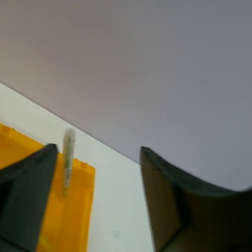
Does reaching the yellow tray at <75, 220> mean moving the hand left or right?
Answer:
The yellow tray at <75, 220> lies to the gripper's left.
